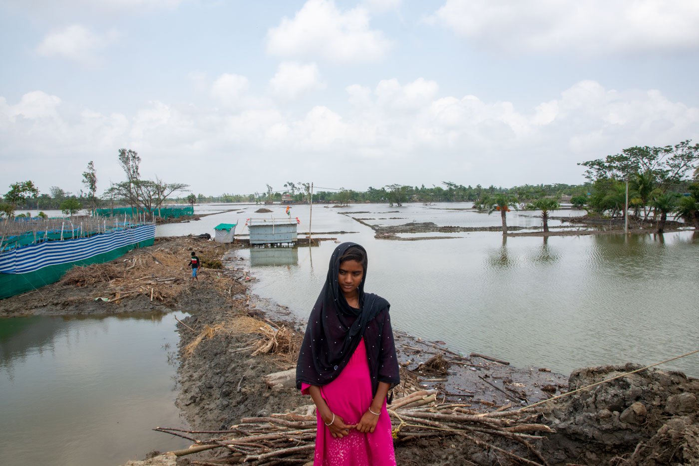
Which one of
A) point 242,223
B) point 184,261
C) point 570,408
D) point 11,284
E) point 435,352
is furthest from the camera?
point 242,223

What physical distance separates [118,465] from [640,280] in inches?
551

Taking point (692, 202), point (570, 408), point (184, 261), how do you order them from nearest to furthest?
1. point (570, 408)
2. point (184, 261)
3. point (692, 202)

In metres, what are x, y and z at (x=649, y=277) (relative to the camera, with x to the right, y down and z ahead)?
(9.45, 1.39, 12.98)

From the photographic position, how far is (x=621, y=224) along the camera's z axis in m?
32.1

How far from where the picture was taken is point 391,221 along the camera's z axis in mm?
45562

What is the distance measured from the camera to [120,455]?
4.17 meters

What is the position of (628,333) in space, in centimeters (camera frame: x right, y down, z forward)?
(522, 188, 770)

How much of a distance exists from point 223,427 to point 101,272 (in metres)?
9.75

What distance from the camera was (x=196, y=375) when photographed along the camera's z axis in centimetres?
595

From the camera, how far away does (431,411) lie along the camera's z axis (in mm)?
3402

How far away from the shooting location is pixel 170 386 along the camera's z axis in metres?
5.79

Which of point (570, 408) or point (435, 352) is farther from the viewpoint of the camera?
point (435, 352)

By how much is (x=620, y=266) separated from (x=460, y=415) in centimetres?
1508

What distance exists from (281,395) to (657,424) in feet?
11.5

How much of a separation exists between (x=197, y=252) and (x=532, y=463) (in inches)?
705

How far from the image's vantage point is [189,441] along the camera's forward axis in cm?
438

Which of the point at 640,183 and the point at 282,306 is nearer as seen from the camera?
the point at 282,306

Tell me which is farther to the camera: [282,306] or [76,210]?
[76,210]

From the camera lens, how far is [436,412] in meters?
3.30

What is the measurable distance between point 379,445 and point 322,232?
1209 inches

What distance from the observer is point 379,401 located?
204 cm

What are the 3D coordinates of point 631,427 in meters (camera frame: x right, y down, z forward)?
(1.90, 1.31, 2.78)
